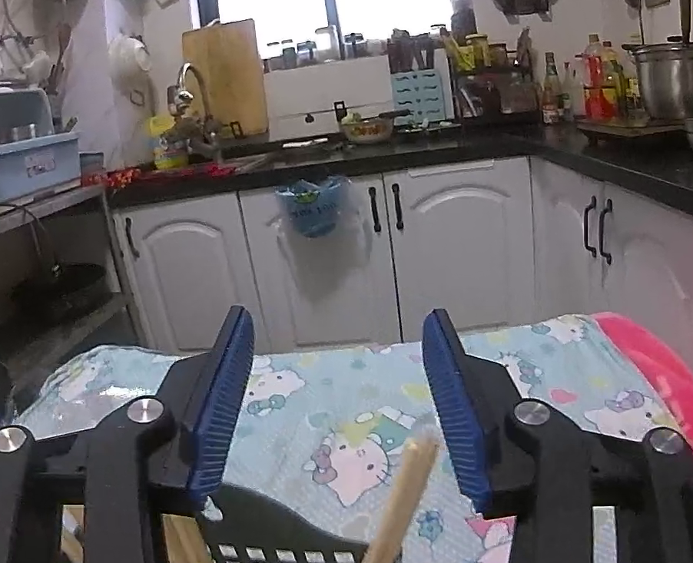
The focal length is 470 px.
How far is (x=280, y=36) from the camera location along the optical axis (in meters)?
1.72

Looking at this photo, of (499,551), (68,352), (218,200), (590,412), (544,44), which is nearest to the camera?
(499,551)

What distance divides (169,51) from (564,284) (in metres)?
1.68

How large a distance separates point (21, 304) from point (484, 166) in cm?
141.4

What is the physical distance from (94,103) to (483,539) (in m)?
1.75

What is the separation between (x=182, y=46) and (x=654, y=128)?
5.457 ft

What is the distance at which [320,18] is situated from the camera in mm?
1689

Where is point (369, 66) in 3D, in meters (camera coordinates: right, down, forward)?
(0.091, -0.804, 1.645)

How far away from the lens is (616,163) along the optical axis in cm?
67.6

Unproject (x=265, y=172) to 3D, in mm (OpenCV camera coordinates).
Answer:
(-223, -297, 1259)

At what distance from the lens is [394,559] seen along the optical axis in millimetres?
191

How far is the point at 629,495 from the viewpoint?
0.07m

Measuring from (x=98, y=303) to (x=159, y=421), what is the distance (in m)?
1.40

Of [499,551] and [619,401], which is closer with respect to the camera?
[499,551]

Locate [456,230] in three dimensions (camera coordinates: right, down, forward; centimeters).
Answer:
(30.4, -13.5, 127.3)

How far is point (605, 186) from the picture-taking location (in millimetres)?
765

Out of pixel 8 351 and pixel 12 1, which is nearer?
pixel 8 351

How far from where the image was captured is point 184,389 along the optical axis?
8.8cm

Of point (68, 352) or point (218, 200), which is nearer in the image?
point (68, 352)

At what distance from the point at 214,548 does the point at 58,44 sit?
1.77m

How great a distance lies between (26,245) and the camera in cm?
133.6

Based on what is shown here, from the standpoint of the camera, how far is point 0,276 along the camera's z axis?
1.21 meters

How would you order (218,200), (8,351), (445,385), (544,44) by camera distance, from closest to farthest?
(445,385), (8,351), (218,200), (544,44)
